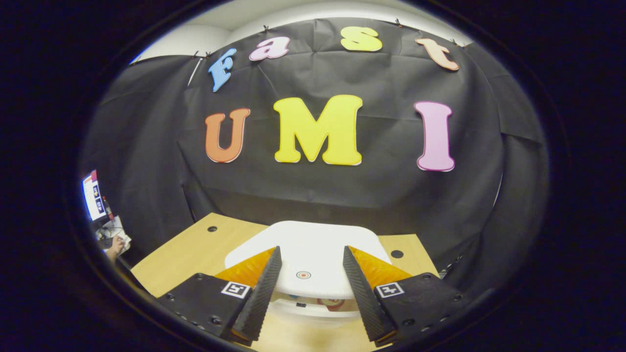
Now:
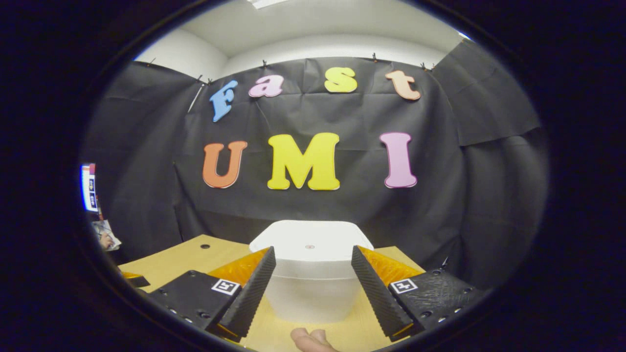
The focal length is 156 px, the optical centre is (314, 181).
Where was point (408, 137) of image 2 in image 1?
[448, 110]
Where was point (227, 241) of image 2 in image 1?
[236, 220]
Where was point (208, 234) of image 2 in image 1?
[217, 212]
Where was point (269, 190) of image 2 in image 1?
[277, 164]
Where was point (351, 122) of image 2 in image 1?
[377, 85]
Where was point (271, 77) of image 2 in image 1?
[274, 40]
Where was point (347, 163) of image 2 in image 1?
[372, 133]
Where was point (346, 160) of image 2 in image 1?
[371, 130]
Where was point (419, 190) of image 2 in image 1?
[451, 178]
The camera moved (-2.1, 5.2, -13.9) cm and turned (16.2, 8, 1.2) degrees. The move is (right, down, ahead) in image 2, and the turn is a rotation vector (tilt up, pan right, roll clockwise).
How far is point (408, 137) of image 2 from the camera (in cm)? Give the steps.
Match in image 1: (448, 110)
Lens distortion: too large to triangulate
Depth ≈ 65.2 cm
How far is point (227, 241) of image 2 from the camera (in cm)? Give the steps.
Match in image 1: (236, 220)
Lens distortion: too large to triangulate
Depth ≈ 74.2 cm
